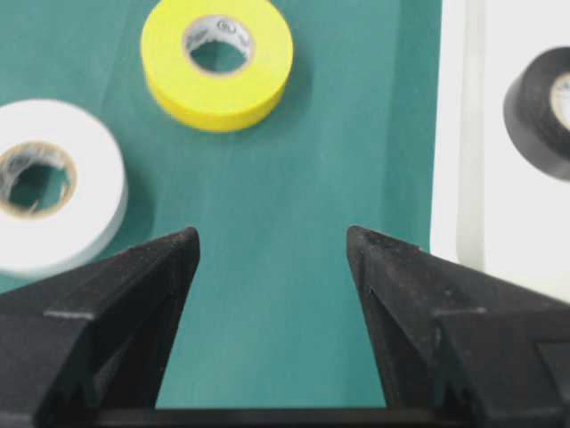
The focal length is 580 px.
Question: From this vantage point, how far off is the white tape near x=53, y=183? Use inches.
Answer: 10.7

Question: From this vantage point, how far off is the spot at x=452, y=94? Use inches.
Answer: 10.6

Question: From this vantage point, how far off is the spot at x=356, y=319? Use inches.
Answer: 10.7

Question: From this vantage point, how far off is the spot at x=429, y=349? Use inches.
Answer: 3.8

